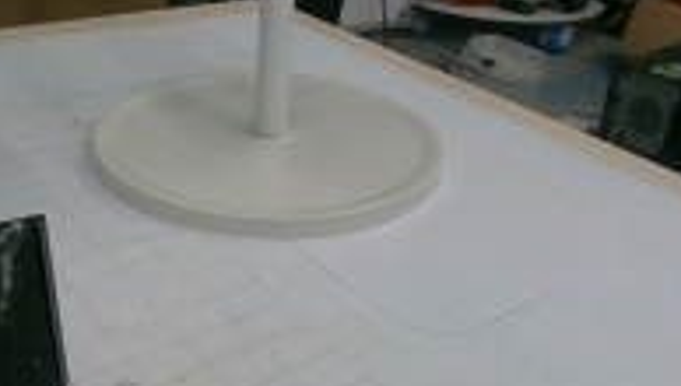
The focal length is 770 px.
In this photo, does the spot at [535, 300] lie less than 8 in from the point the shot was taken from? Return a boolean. false
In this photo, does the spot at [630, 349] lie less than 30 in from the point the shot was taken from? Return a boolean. true
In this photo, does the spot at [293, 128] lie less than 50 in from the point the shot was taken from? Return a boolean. true
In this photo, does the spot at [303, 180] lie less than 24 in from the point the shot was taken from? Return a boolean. true
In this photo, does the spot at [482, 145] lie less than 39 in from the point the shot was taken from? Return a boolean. true
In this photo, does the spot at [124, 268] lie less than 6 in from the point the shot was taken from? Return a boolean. false
